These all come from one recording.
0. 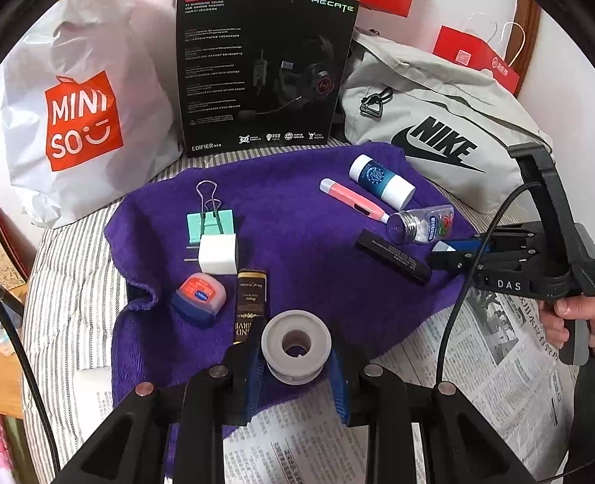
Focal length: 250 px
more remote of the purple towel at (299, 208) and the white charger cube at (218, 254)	purple towel
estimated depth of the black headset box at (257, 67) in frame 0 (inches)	9.2
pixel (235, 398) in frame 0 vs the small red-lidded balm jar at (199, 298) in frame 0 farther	small red-lidded balm jar at (199, 298) in frame 0
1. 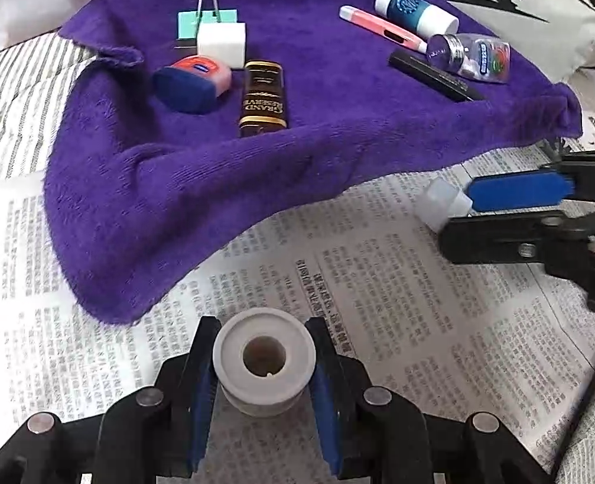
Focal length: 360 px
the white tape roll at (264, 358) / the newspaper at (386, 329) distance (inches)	2.2
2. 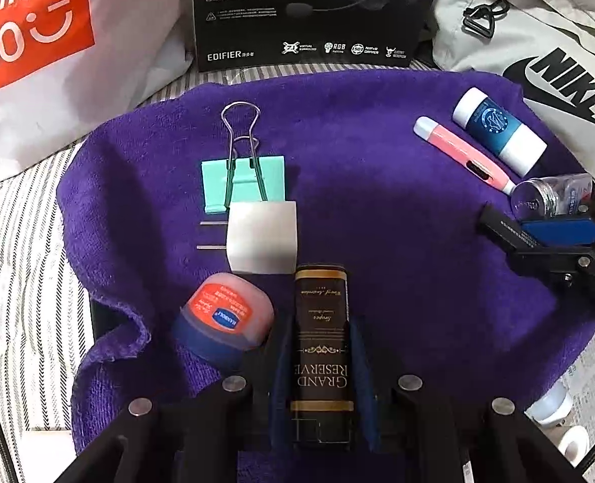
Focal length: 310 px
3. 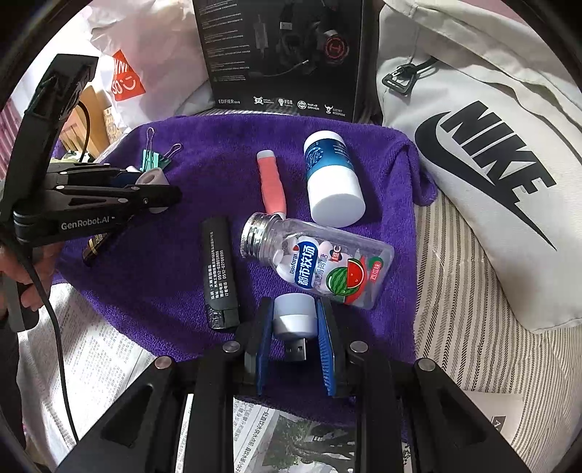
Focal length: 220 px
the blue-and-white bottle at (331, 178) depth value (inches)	5.2
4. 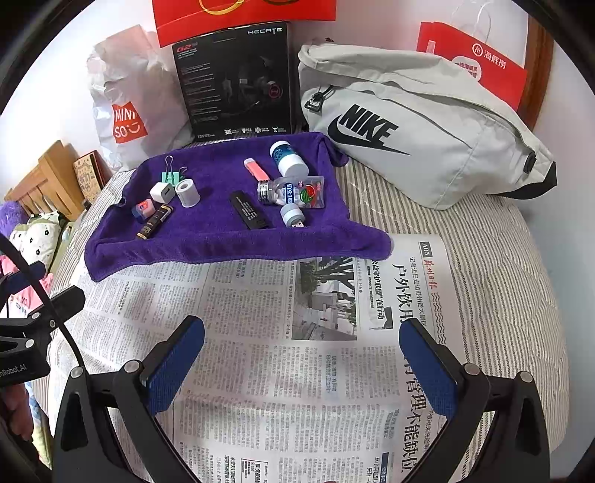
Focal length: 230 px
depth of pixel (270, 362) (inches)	7.2
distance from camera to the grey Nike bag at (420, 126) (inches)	8.7
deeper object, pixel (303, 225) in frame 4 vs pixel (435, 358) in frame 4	pixel (303, 225) in frame 4
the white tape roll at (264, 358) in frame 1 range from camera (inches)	4.1
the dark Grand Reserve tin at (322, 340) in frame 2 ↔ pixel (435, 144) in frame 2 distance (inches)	6.2
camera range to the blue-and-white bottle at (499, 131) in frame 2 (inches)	7.1
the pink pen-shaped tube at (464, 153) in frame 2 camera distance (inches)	7.1
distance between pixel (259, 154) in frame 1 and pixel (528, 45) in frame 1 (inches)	15.2
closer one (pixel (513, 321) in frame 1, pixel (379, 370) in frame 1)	pixel (379, 370) in frame 1
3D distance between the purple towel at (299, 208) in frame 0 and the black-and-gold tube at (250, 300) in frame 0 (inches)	4.6
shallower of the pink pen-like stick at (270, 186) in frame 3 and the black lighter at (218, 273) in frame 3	black lighter
